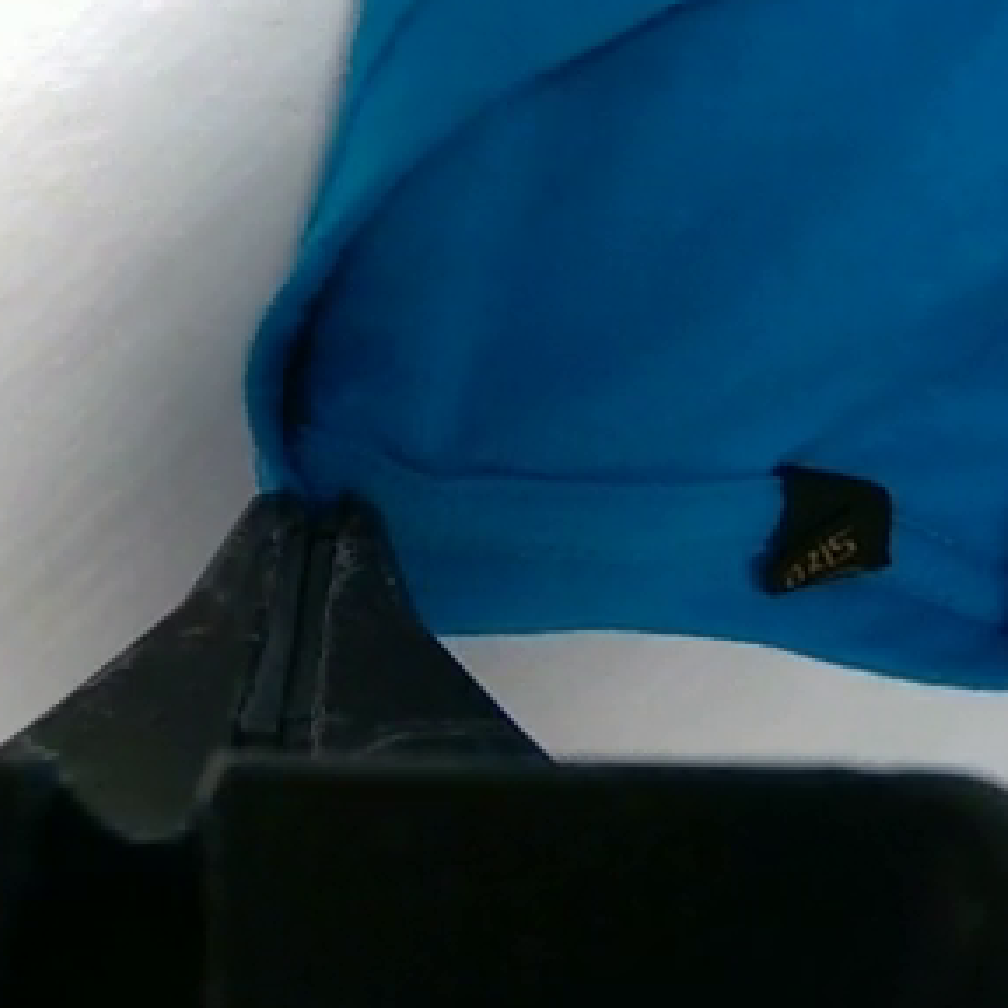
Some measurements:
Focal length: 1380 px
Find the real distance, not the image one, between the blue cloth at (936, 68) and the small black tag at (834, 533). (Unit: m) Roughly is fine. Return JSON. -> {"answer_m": 0.06}
